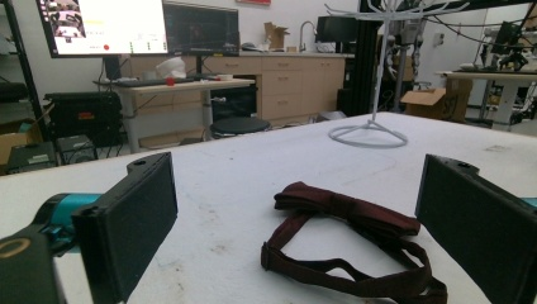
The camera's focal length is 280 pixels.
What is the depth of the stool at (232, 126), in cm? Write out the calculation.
Physical size ≈ 29.8 cm
Edges: (210, 130), (265, 121)
Size in the image = sqrt((265 - 210)^2 + (130 - 121)^2) = 56 px
Distance = focal length * physical size / size in the image = 280 * 29.8 / 56 = 149.0 cm
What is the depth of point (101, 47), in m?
1.483
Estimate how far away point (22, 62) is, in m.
2.188
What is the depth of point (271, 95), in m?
3.136
